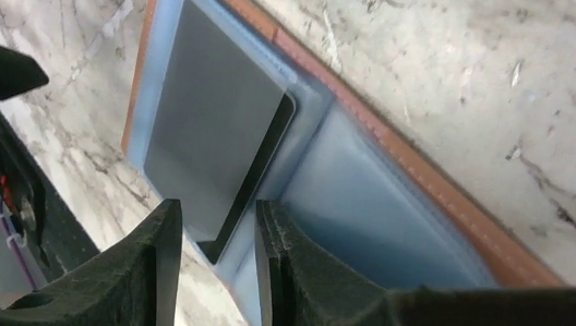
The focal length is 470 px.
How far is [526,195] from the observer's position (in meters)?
0.101

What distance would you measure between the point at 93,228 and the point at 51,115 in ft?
0.263

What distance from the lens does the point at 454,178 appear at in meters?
0.111

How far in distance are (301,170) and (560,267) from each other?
0.065 m

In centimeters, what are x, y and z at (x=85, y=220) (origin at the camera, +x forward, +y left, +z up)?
(30.2, 13.4, -3.8)

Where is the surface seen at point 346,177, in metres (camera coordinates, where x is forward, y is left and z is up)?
(0.125, -0.015, -0.004)

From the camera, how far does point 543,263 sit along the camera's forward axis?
10.2 cm

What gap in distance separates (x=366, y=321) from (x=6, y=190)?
0.449m

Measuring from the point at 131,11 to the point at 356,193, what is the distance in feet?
0.421

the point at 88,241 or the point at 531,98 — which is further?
the point at 88,241

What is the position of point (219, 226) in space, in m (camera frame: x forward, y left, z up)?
(0.170, 0.025, -0.023)

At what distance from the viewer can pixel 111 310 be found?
6.6cm

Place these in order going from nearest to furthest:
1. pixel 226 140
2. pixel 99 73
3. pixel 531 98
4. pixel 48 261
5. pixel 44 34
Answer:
pixel 531 98 < pixel 226 140 < pixel 99 73 < pixel 44 34 < pixel 48 261

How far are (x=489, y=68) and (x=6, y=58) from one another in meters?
0.160

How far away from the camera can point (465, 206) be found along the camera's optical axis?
0.108 meters

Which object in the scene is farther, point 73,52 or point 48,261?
point 48,261

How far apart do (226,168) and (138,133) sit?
5.9 cm

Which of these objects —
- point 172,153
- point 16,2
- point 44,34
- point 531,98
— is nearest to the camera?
point 531,98

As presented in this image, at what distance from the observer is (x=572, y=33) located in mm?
87

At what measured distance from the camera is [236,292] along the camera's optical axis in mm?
180

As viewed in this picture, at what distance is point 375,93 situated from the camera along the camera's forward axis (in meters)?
0.119

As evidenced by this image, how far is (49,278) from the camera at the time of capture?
403 millimetres

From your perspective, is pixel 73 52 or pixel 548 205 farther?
pixel 73 52
